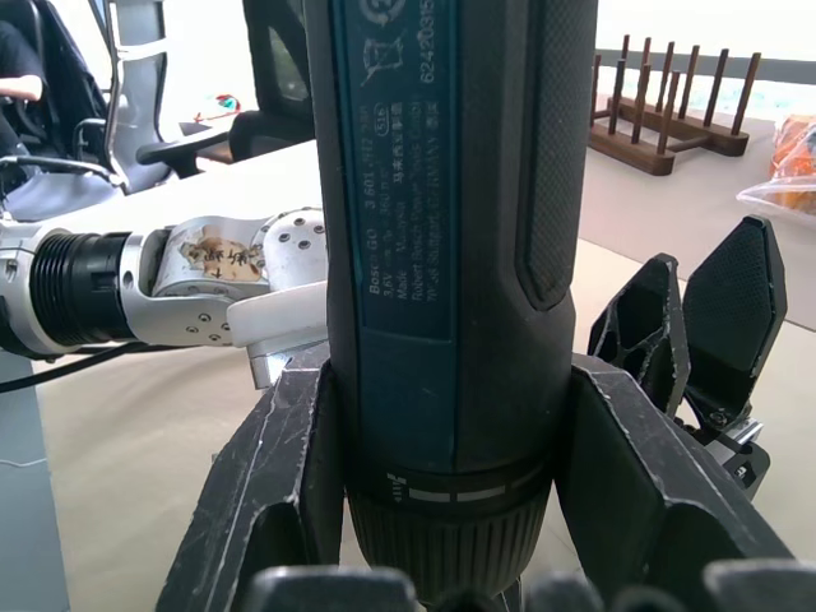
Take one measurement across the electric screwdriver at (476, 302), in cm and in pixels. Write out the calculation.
True span: about 3.4 cm
Edges: (328, 302), (570, 302)
Span in the image = 570 - 328 = 242 px
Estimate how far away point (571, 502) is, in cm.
8.3
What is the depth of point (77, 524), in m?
0.241
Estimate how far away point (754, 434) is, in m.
0.168
